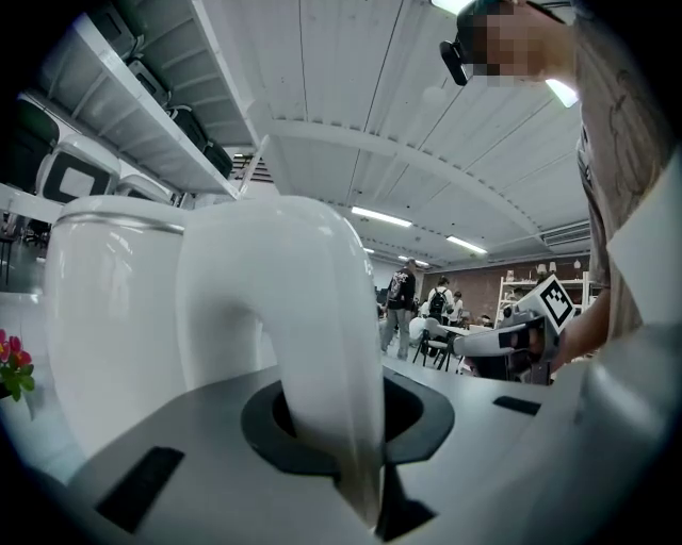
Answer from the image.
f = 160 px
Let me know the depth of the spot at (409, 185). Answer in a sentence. The scene depth at the spot at (409, 185) is 8.0 ft.
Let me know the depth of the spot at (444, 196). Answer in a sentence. The spot at (444, 196) lies at roughly 7.8 ft from the camera.
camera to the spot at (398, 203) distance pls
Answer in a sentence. From the viewpoint of this photo, the spot at (398, 203) is 10.0 ft away.
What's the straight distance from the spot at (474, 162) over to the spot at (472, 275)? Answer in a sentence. The estimated distance from the spot at (472, 275) to the spot at (474, 162) is 12.9 ft.
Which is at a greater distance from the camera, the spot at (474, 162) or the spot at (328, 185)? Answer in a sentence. Of the spot at (474, 162) and the spot at (328, 185), the more distant from the viewpoint is the spot at (328, 185).
